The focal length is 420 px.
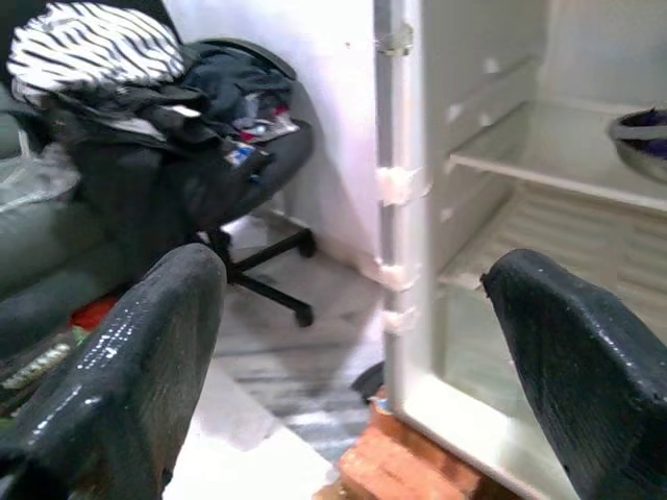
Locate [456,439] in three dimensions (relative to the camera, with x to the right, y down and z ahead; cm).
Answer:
(17.9, 28.8, 61.1)

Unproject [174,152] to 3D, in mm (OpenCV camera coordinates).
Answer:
(-299, -169, 778)

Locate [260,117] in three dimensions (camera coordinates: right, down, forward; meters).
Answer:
(-0.167, -0.282, 0.935)

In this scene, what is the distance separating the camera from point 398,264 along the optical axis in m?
0.468

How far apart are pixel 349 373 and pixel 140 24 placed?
897 mm

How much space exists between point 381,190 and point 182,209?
508 mm

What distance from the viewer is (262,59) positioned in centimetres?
99.0

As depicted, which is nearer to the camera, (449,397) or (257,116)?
(449,397)

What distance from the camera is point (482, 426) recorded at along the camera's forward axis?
61.9cm

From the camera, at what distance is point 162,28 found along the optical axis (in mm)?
907

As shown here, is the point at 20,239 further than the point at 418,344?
Yes

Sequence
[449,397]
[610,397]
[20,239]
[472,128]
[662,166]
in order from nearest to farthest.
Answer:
[610,397] < [662,166] < [472,128] < [449,397] < [20,239]

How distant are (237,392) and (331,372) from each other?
9.07 inches

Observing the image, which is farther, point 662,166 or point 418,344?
point 418,344

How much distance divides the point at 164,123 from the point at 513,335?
80.7cm

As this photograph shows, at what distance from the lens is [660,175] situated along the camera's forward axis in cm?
36.6

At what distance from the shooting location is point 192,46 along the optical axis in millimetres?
993

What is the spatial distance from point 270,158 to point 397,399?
541mm

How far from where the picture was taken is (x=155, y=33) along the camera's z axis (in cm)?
88.8

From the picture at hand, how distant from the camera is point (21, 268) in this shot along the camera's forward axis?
2.964 feet

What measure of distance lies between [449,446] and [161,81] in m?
0.857

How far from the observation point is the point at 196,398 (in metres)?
0.086

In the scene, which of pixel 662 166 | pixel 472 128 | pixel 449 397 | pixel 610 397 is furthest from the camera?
pixel 449 397
